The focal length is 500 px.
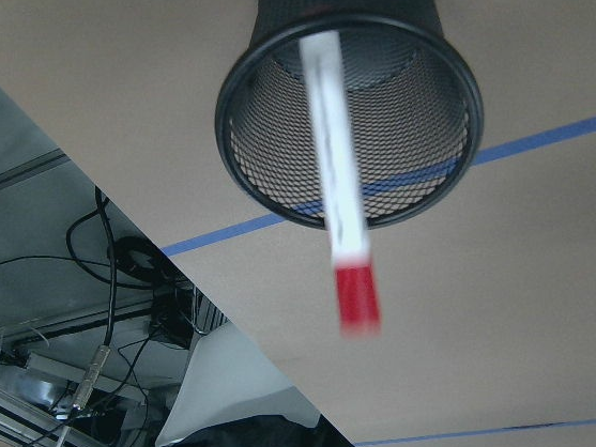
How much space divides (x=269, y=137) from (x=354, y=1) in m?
0.084

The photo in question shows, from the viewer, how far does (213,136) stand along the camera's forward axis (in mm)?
316

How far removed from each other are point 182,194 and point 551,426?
1.656 ft

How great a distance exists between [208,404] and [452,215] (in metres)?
0.751

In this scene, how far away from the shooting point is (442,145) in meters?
0.201

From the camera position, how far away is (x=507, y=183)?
32.3cm

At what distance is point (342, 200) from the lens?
207mm

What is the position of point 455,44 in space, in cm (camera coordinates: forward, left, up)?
(26.0, -8.2, 9.3)

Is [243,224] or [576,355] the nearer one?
[243,224]

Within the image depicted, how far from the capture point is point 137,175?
34.7cm

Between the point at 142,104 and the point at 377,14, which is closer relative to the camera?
the point at 377,14

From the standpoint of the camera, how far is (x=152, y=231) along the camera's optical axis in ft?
1.272

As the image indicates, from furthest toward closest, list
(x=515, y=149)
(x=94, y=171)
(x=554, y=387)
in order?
(x=554, y=387)
(x=94, y=171)
(x=515, y=149)

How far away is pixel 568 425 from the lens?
0.570 m

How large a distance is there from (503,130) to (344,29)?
179mm

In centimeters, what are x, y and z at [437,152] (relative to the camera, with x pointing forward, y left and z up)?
(20.5, -5.7, 2.9)

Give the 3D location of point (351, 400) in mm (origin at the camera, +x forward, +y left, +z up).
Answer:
(573, -61, -204)

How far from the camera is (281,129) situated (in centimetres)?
23.8

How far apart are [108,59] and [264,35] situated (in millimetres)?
163

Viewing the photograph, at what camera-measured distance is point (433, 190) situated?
0.193 m

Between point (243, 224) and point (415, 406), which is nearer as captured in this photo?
point (243, 224)

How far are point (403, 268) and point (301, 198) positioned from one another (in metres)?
0.200

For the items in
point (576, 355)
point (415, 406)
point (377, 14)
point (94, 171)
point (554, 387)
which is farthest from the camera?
point (415, 406)
